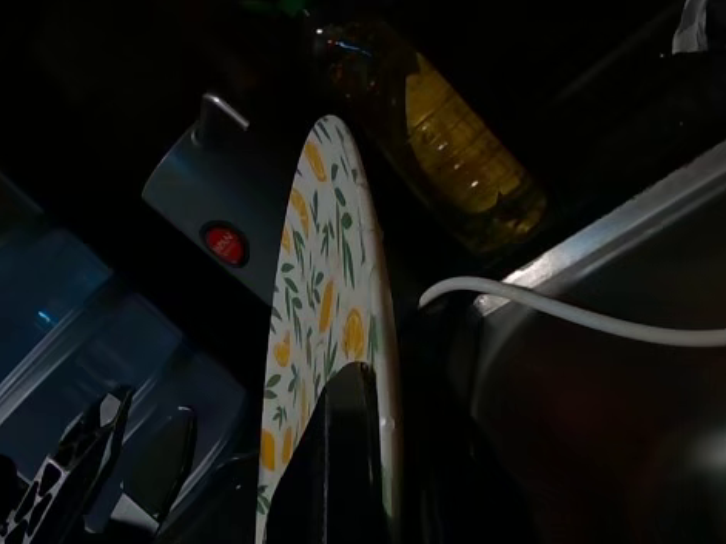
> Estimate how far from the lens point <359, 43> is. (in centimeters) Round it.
I'd say 45 cm.
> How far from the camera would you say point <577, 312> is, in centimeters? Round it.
About 42 cm from the camera.
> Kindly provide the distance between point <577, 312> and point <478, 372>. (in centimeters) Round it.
The distance is about 8 cm.
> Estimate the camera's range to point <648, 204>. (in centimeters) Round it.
I'd estimate 42 cm.
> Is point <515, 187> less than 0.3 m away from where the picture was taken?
no
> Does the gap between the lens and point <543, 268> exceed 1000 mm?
no
